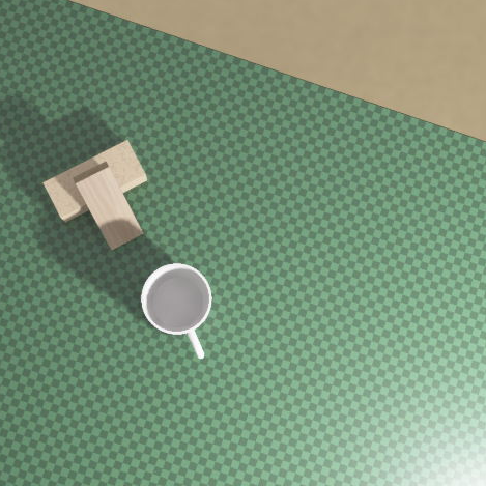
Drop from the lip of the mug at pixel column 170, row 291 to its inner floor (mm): 91
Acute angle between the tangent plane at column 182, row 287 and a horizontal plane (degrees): 0
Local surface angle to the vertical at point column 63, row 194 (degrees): 90
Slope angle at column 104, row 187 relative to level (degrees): 38
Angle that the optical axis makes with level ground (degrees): 82
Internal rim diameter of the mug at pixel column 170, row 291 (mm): 84
